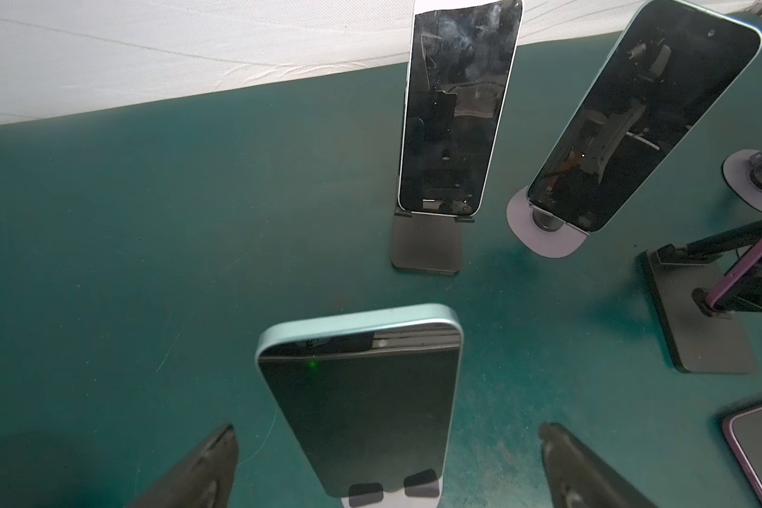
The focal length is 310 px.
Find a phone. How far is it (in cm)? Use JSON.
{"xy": [463, 31], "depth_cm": 20.8}
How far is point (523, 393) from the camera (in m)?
0.27
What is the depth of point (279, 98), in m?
0.40
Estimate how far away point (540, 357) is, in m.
0.28
